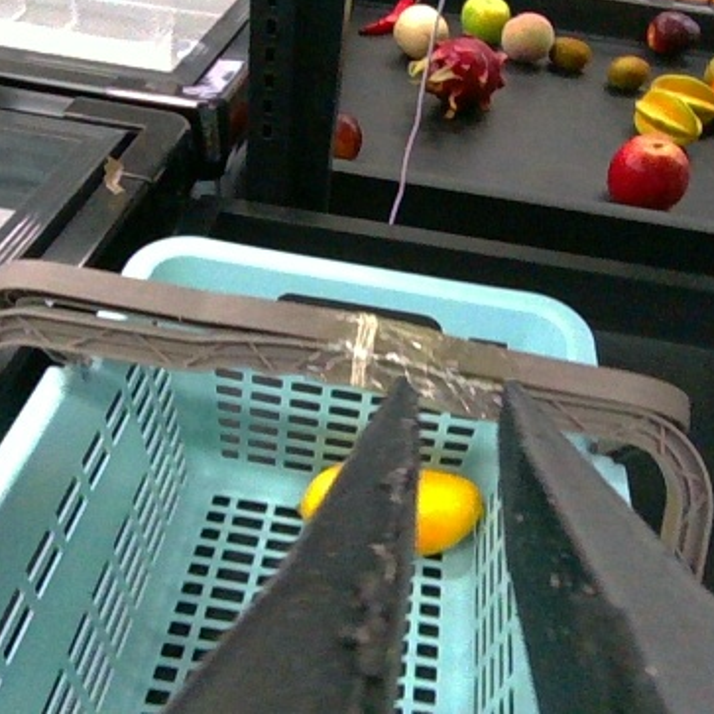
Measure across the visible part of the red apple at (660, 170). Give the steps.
Real span ≈ 9.3 cm
Endpoints: (611, 165), (689, 174)
Apparent span = √((689 − 611)² + (174 − 165)²) = 79 px
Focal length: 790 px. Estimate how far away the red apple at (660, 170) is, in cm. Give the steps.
Depth = focal length × real span / apparent span = 790 × 9.3 / 79 = 93.0 cm
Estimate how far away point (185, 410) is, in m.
0.556
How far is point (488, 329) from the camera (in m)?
0.510
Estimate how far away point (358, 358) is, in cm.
27.1
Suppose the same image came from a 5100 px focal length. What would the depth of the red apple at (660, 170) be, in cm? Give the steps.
Depth = focal length × real span / apparent span = 5100 × 9.3 / 79 = 600.4 cm
